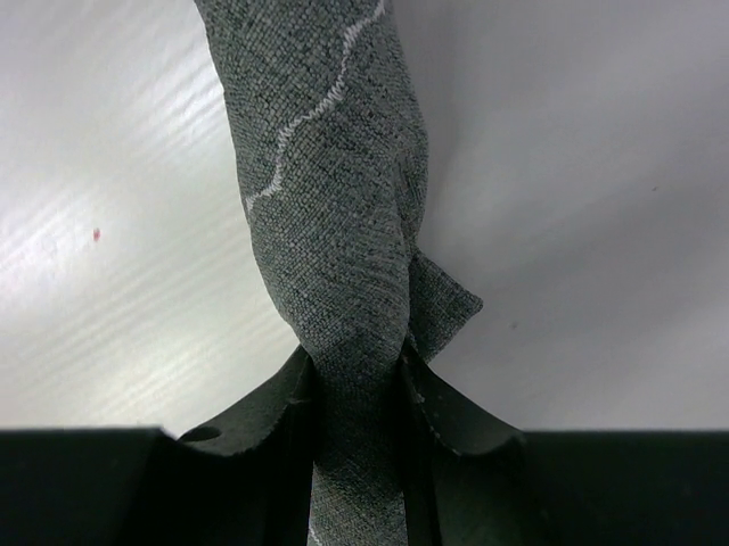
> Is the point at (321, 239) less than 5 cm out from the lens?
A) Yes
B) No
B
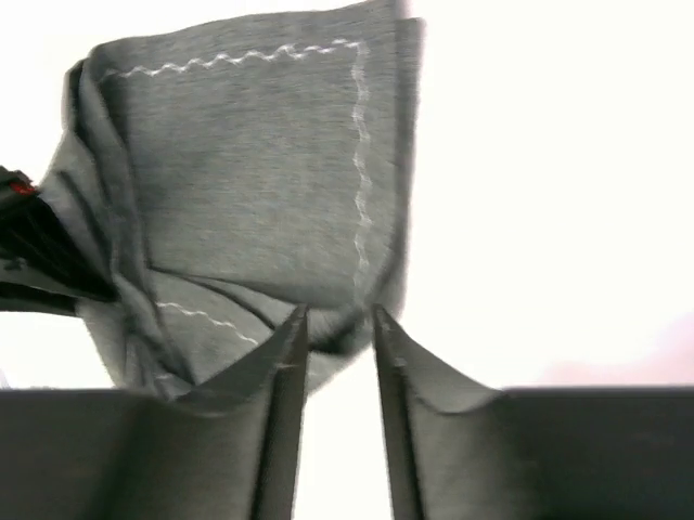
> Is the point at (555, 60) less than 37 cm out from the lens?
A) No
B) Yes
B
